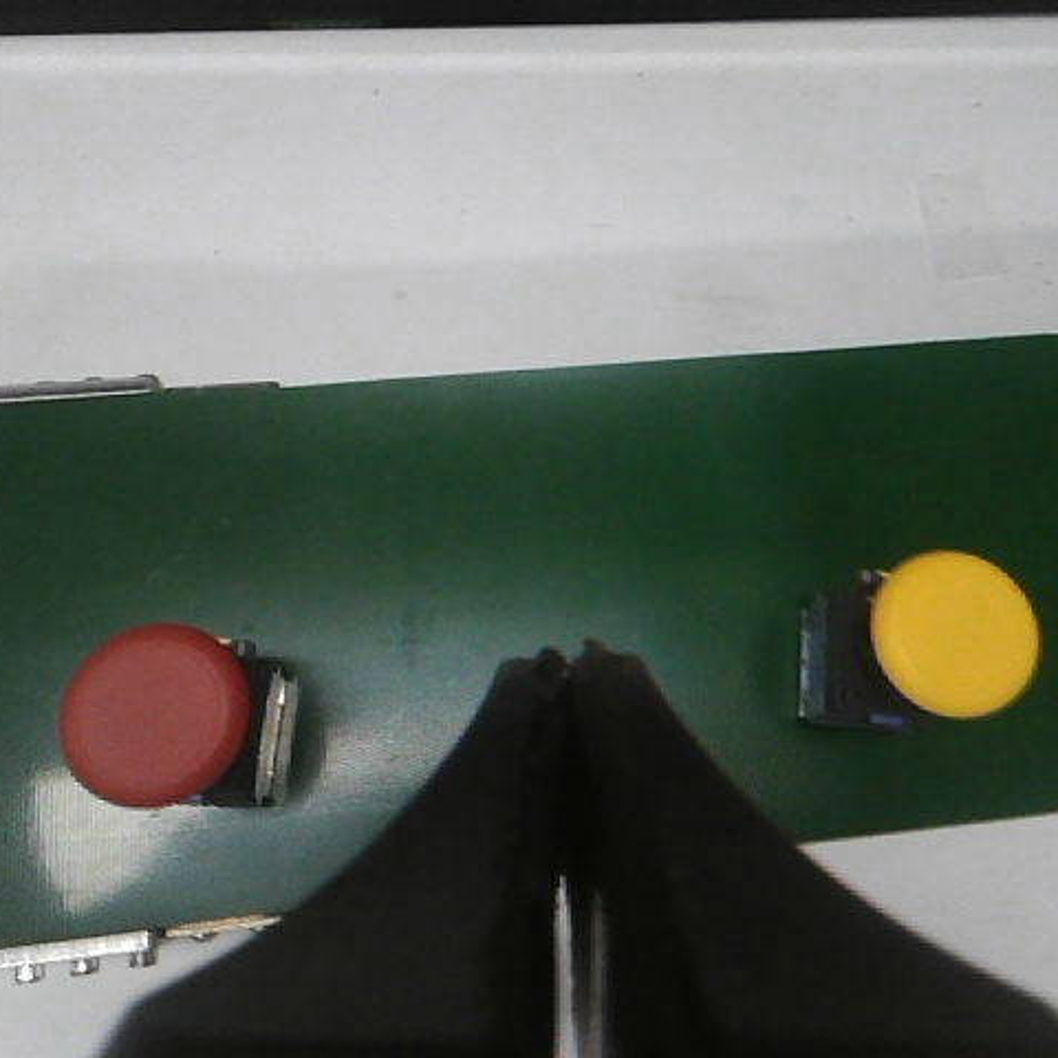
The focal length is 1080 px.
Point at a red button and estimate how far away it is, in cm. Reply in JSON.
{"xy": [157, 710], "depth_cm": 23.7}
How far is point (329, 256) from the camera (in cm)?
41.1
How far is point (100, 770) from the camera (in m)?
0.233
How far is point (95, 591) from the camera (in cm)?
30.2
